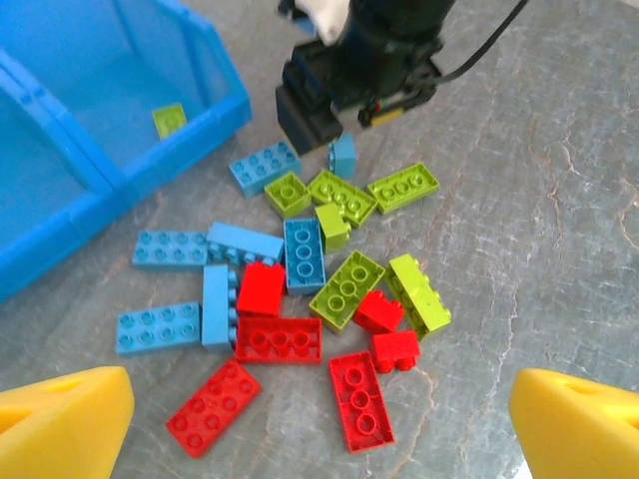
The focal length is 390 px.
Suppose the image is rotated 180 degrees. Which of the lime brick at <393, 192> or the red studded plastic brick at <232, 388> would end up nearer the bottom edge?
The lime brick.
If the column index for the lime brick at <393, 192> were accidentally copied from the red studded plastic brick at <232, 388>, would it be too large or too small, with columns numbered left to right?
Too small.
Tallying items from right to left across the image, does the red studded plastic brick at <232, 388> get tallied before the lime brick at <393, 192>?
No.
